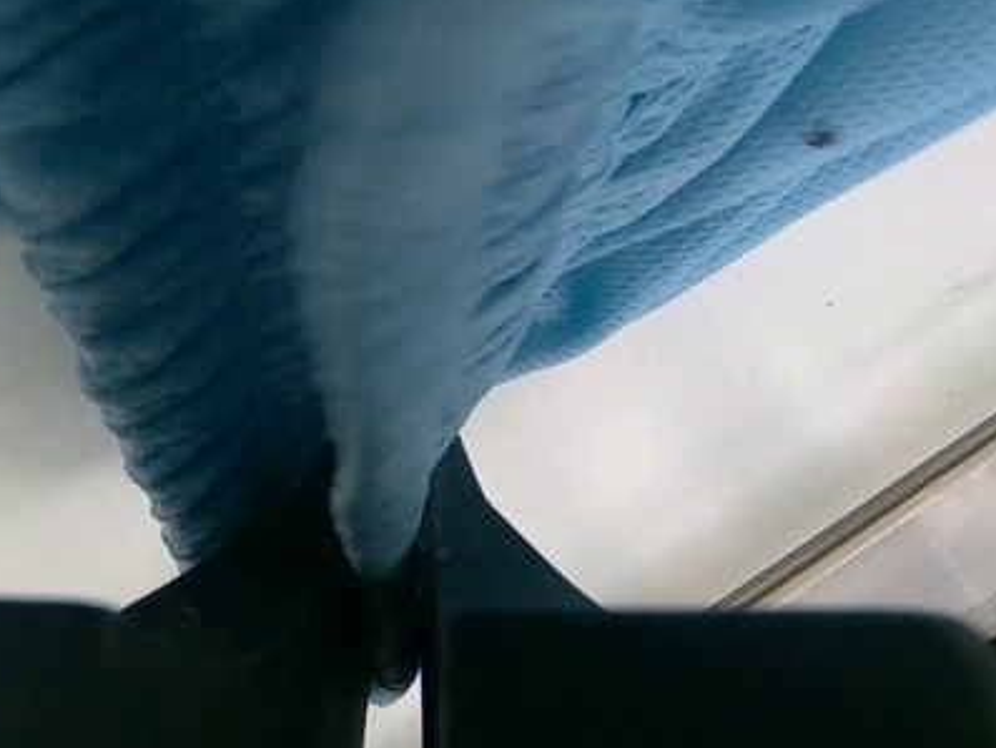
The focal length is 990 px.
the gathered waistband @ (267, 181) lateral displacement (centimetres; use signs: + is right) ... -1.1
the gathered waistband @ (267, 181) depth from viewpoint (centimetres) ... 9.5
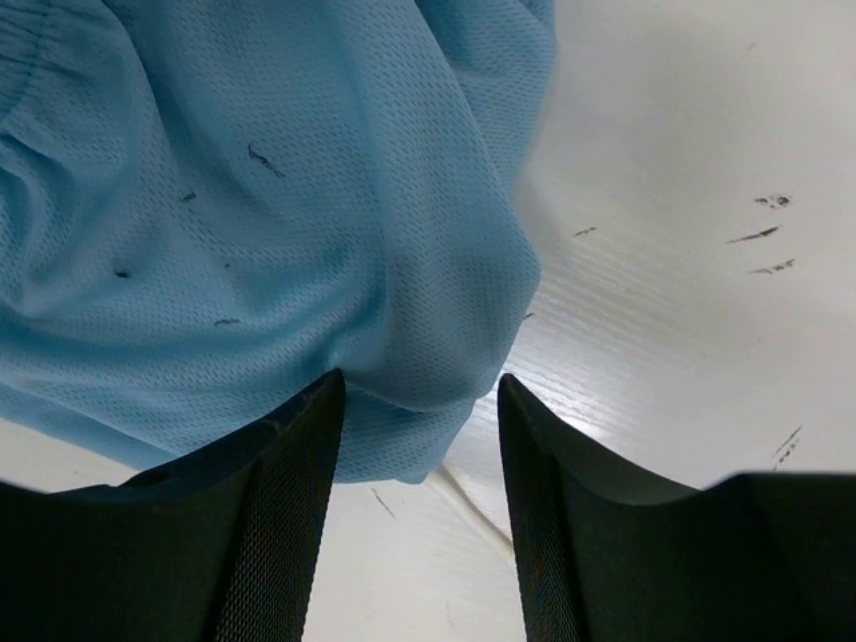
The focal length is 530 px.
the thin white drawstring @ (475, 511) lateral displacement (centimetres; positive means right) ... 2.1
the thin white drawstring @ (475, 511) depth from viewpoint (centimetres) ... 21.8
